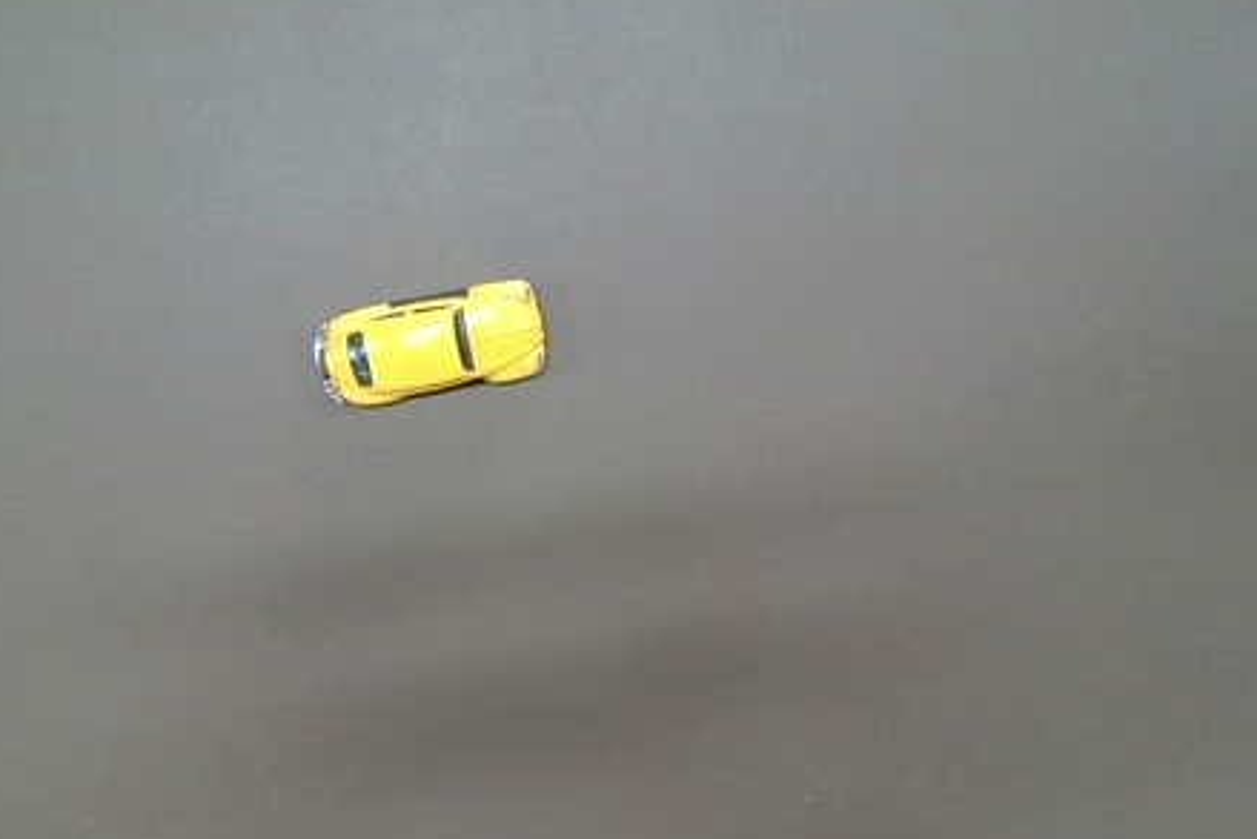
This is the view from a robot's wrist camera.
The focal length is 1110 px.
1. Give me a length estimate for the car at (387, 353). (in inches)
approx. 4.4 inches
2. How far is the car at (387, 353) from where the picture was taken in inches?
approx. 20.4 inches
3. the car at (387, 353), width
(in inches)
approx. 1.8 inches
